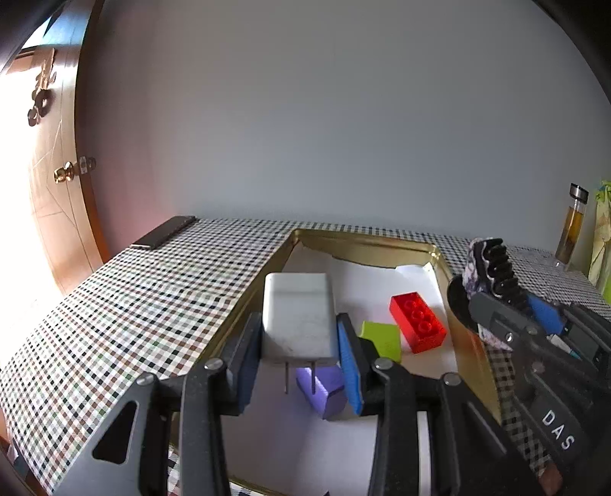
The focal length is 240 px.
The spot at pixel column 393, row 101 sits 33 cm from the camera.
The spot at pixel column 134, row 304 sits 24 cm from the camera.
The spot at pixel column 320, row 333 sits 10 cm from the camera.
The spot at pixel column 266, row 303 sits 11 cm from the camera.
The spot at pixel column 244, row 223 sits 47 cm from the camera.
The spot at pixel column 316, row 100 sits 36 cm from the camera.
